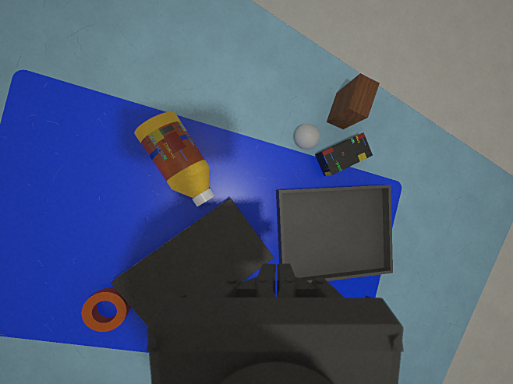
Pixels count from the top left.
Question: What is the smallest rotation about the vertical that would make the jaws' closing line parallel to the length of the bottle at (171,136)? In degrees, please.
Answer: 58

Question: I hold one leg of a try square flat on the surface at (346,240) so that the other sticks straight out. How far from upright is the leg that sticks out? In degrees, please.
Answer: 0

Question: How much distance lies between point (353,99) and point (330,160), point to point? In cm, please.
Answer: 9.5

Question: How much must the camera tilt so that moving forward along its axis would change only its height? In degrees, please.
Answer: 8

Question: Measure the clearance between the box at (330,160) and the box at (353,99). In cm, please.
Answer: 1.8

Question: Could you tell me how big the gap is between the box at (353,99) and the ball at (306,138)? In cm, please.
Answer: 3.0

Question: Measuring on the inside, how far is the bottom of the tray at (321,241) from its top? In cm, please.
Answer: 1.9

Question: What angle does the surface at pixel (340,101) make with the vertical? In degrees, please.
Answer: 0

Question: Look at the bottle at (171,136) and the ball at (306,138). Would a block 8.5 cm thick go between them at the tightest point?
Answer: yes

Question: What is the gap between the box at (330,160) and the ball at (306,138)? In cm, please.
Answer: 1.2

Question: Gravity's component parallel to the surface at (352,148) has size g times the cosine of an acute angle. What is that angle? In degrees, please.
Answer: 90

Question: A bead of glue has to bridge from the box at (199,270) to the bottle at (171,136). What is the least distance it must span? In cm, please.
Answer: 1.6

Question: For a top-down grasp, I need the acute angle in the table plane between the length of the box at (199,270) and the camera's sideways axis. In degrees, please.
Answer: 35

